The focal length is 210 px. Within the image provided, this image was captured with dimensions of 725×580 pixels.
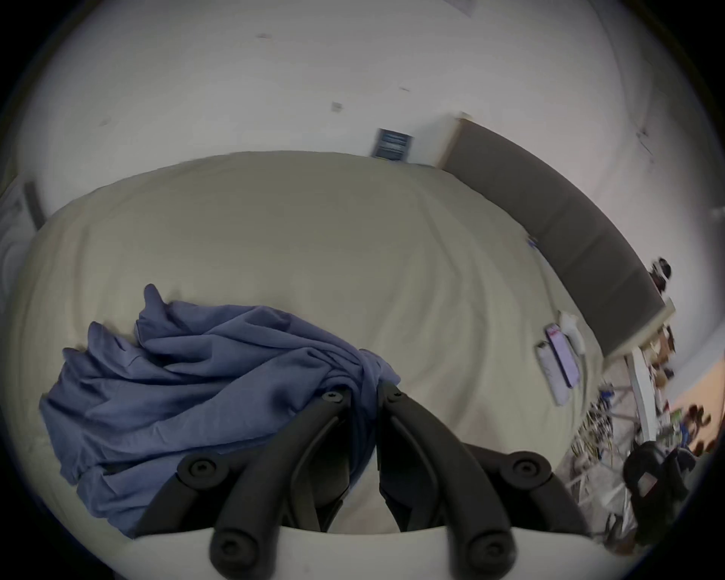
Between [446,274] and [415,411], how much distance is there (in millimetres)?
357

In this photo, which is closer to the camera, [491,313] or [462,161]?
[491,313]

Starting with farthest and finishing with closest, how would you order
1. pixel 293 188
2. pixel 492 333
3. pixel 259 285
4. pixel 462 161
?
pixel 462 161, pixel 293 188, pixel 492 333, pixel 259 285

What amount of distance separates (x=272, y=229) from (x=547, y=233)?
75.2cm

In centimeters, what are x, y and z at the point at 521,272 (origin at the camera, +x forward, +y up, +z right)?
(49.2, 5.3, 44.4)

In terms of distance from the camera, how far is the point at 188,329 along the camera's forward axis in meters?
0.16

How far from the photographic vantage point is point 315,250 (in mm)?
342

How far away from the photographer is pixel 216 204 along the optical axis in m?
0.36

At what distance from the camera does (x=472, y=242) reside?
0.50 metres

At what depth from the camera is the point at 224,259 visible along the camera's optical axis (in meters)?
0.28

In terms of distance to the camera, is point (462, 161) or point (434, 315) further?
point (462, 161)

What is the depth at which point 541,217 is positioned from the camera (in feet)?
1.63

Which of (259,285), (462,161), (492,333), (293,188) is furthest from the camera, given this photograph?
(462,161)

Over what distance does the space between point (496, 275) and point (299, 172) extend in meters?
0.60

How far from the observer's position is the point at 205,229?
0.31 metres

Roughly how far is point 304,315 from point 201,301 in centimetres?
14.2

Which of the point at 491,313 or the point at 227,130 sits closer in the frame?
the point at 491,313

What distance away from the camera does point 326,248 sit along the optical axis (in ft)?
1.16

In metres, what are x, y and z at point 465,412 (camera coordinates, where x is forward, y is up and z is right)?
(0.233, -0.161, 0.136)

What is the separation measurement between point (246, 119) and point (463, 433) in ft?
3.42

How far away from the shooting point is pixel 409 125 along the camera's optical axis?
2.800 feet

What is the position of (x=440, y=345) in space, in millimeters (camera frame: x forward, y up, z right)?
(290, -79, 111)

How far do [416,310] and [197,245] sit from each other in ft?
1.22
